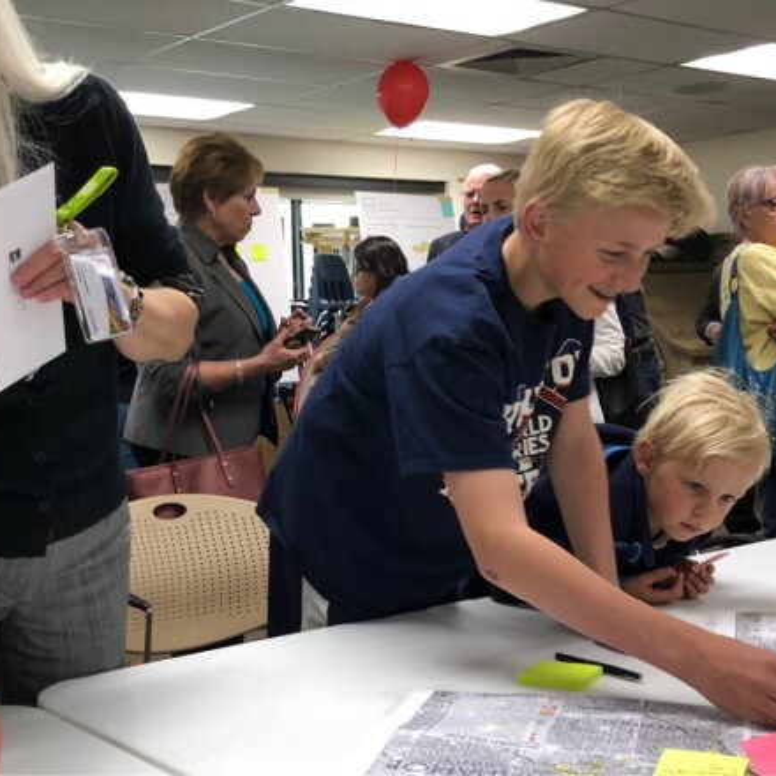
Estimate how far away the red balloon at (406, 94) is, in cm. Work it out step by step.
Edges: (402, 59), (402, 129)
Physical size across the line of sight: about 37.8 cm
Size in pixels = 129 - 59 = 70 px
Focal length: about 1130 px
Distance = focal length * physical size / size in pixels = 1130 * 37.8 / 70 = 610.2 cm
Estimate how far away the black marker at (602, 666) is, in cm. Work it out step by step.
Edges: (554, 655), (642, 679)
Physical size across the line of sight: about 9.7 cm
Size in pixels = sqrt((642 - 554)^2 + (679 - 655)^2) = 91 px
Distance = focal length * physical size / size in pixels = 1130 * 9.7 / 91 = 120.5 cm
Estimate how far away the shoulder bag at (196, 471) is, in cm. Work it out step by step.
Edges: (196, 362), (196, 494)
Physical size across the line of sight: about 28.5 cm
Size in pixels = 494 - 362 = 132 px
Distance = focal length * physical size / size in pixels = 1130 * 28.5 / 132 = 244.0 cm
